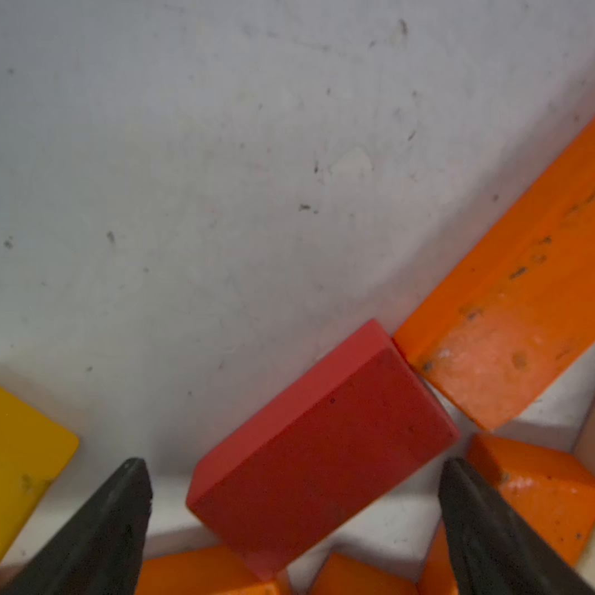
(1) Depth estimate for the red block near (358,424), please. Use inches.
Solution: 3.4 in.
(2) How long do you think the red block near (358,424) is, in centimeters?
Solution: 6.1 cm.
